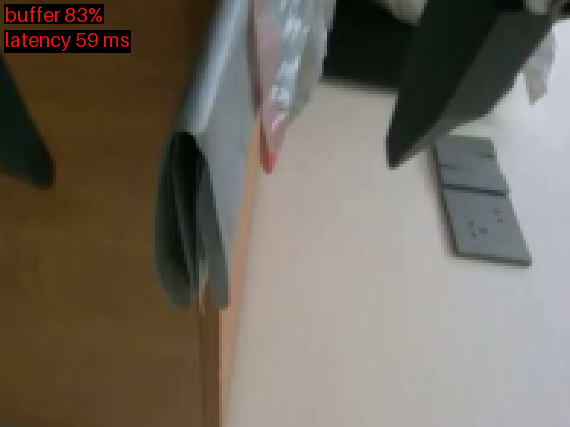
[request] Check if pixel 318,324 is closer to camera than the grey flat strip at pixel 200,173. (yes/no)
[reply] no
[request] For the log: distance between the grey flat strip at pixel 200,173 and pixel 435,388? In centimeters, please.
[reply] approximately 36.4 centimetres
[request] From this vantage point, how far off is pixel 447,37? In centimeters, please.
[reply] approximately 9.3 centimetres
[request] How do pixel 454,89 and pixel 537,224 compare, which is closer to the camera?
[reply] pixel 454,89
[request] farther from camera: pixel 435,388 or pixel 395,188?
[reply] pixel 395,188
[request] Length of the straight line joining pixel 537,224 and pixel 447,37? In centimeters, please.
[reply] approximately 53.2 centimetres
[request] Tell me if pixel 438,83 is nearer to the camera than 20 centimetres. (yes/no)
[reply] yes
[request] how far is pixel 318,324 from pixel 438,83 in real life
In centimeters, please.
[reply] approximately 35.1 centimetres
